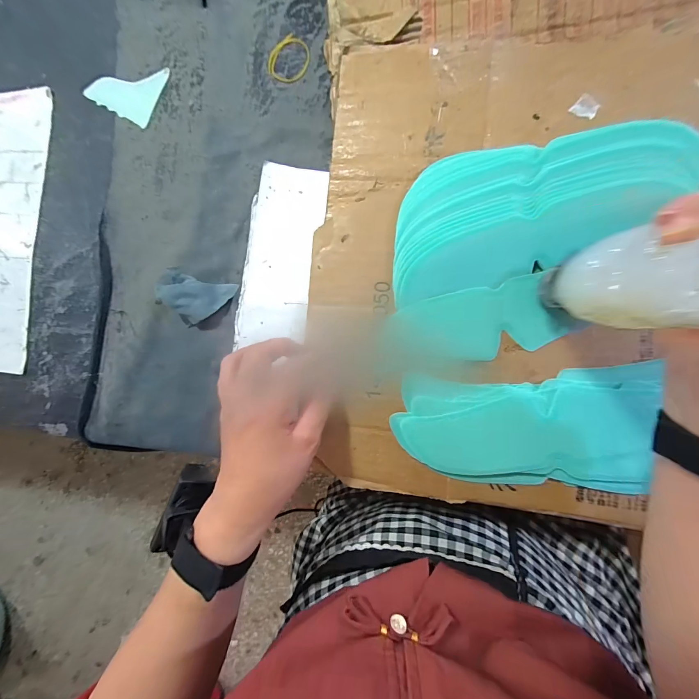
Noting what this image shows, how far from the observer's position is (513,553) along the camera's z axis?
319 mm

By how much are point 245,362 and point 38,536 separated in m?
1.471

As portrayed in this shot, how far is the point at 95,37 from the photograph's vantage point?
0.367 m

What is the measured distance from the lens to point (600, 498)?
269mm

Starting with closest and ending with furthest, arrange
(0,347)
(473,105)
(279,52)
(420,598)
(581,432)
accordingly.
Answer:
1. (420,598)
2. (581,432)
3. (473,105)
4. (279,52)
5. (0,347)

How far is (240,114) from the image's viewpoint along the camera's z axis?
34.2 centimetres

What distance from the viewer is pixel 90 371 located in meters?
0.347

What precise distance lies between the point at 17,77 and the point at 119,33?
5.50 inches

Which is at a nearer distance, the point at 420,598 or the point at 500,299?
the point at 420,598

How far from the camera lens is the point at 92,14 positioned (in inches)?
14.54

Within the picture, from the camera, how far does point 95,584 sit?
1069mm

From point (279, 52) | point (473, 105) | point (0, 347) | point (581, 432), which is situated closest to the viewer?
point (581, 432)

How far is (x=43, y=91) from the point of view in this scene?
37.7 cm

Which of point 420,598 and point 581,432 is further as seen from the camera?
point 581,432

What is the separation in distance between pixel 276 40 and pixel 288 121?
0.083m

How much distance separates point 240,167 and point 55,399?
32.5cm

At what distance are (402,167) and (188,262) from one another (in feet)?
0.766

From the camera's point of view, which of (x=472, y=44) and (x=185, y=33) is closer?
(x=472, y=44)

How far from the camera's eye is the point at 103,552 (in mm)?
1087

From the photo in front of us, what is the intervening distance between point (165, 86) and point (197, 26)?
0.236 ft

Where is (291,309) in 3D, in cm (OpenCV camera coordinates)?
(-5.9, -4.0, 32.9)

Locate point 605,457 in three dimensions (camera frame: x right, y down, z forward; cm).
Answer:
(21.0, 8.9, 26.5)

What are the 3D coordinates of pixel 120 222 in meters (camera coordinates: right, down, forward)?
(-0.247, -0.137, 0.349)
